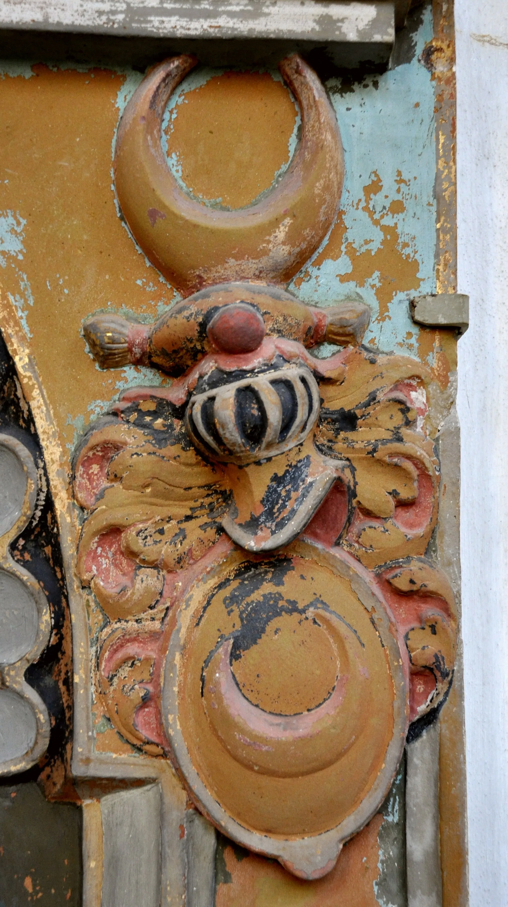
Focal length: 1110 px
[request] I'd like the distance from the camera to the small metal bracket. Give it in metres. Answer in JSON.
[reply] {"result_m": 0.938}
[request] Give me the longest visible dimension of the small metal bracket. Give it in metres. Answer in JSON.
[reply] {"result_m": 0.050}
